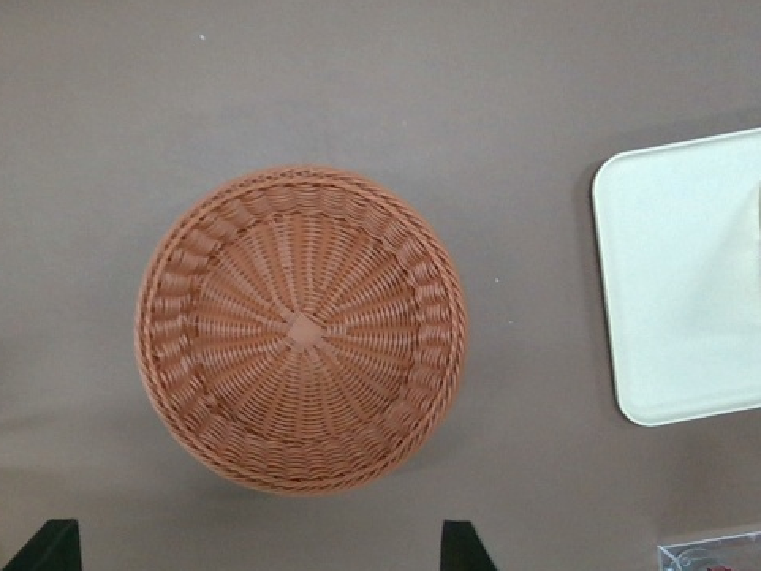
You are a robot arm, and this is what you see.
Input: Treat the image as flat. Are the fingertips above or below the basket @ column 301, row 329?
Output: below
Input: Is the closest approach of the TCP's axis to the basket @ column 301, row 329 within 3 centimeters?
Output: yes
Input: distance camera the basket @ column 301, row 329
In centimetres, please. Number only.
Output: 58.6
